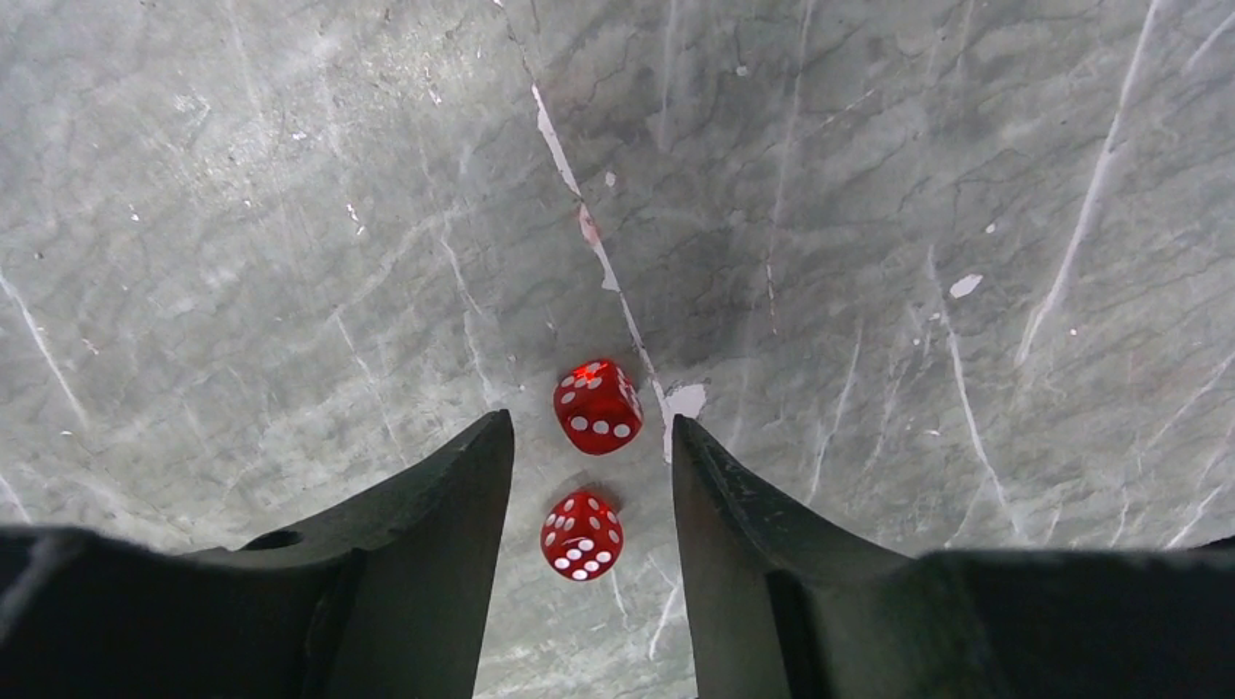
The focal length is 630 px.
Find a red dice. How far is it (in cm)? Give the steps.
Position in the image: (597, 408)
Edge pixels: (575, 368), (619, 446)
Size in the image = sqrt((619 - 575)^2 + (446 - 368)^2) = 90 px
Actual size: about 2.3 cm
Depth = focal length * actual size / size in the image = 630 * 2.3 / 90 = 16.1 cm
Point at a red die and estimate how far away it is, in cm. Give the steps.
Position in the image: (580, 532)
Edge pixels: (552, 567), (611, 508)
Size in the image = sqrt((611 - 552)^2 + (567 - 508)^2) = 83 px
Actual size: about 2.3 cm
Depth = focal length * actual size / size in the image = 630 * 2.3 / 83 = 17.5 cm
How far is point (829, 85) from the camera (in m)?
0.137
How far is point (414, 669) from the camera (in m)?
0.080
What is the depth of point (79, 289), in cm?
14.6
